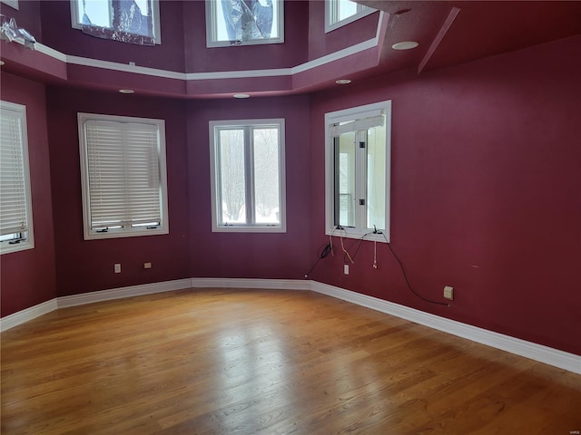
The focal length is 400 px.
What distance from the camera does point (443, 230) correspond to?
3646 millimetres

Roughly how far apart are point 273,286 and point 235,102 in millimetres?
2398

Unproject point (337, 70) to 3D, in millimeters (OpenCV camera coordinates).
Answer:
(475, -1497, 4031)

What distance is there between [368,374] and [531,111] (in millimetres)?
2302

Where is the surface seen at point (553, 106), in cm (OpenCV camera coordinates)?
(189, -80, 286)

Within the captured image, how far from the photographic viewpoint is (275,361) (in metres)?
3.07

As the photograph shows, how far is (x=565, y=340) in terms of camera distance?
9.48 ft

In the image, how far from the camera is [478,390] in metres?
2.63

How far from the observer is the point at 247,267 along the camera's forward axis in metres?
5.21

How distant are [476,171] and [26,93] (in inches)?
172

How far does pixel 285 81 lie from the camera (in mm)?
4574

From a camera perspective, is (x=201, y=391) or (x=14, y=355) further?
(x=14, y=355)

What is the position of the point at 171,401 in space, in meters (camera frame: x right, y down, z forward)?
(-0.76, 1.17, 2.53)

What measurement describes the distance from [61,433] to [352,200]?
3358 mm

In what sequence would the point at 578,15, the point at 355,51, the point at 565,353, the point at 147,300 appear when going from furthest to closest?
the point at 147,300 > the point at 355,51 > the point at 565,353 > the point at 578,15

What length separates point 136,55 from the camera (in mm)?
4566

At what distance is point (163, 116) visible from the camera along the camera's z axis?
496 cm

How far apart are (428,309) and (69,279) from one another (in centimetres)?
394

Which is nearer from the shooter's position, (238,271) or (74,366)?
(74,366)

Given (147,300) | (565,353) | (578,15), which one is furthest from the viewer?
(147,300)

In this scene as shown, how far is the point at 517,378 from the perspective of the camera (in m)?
2.78

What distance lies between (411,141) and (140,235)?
3.36 metres

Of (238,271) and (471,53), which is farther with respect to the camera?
(238,271)
